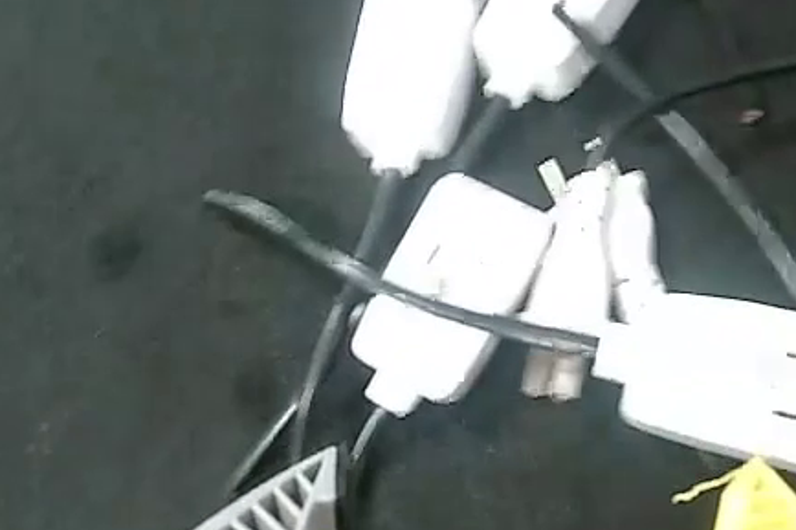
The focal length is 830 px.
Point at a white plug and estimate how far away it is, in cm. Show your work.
Position in the image: (411, 66)
Edges: (350, 63), (474, 76)
Apparent size = √((474 − 350)² + (76 − 63)²) = 125 px
Physical size ≈ 3.4 cm
Depth = focal length × physical size ÷ apparent size = 830 × 3.4 ÷ 125 = 22.6 cm
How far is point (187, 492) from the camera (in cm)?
22.3
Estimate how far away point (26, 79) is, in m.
0.288
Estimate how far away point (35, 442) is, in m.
0.243
